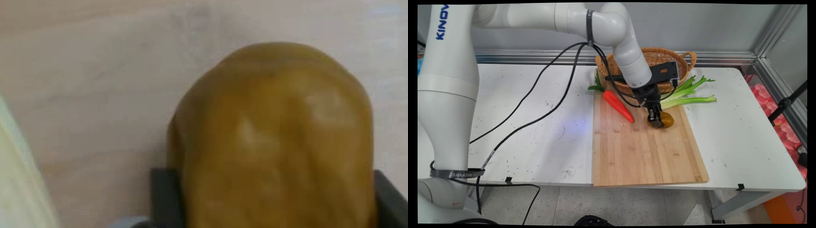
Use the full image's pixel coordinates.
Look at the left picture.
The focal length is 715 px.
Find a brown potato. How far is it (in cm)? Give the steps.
Location: (278, 161)
Edge pixels: (180, 184), (372, 177)
Apparent size = √((372 - 180)² + (184 - 177)²) = 192 px
Physical size ≈ 4.1 cm
Distance from the camera = focal length × physical size / apparent size = 715 × 4.1 / 192 = 15.3 cm
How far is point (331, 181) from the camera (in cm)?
15.0
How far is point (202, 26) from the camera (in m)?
0.25
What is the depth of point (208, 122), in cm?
15.7
